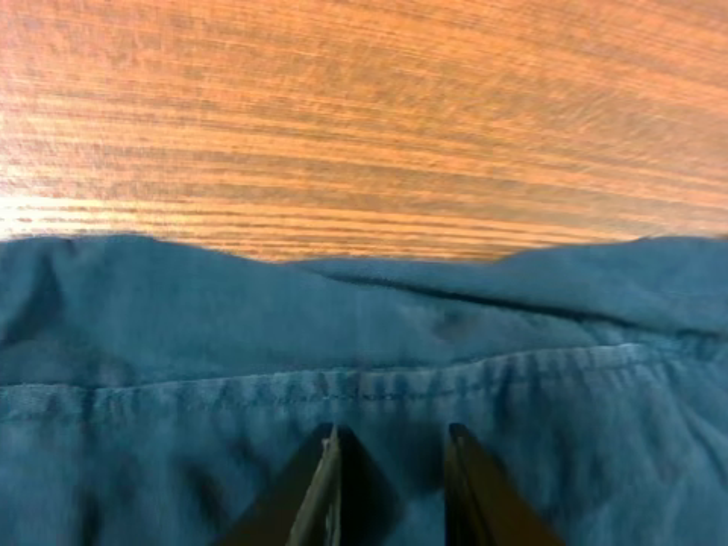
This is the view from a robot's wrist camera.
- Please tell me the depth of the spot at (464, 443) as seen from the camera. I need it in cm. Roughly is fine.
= 8
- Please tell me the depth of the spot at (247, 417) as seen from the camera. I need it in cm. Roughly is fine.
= 12
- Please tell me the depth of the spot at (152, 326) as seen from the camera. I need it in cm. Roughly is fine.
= 12
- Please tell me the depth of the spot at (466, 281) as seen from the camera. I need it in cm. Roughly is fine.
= 14
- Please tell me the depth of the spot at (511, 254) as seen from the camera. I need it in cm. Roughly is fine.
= 14
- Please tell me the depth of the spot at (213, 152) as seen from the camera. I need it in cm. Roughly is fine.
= 13
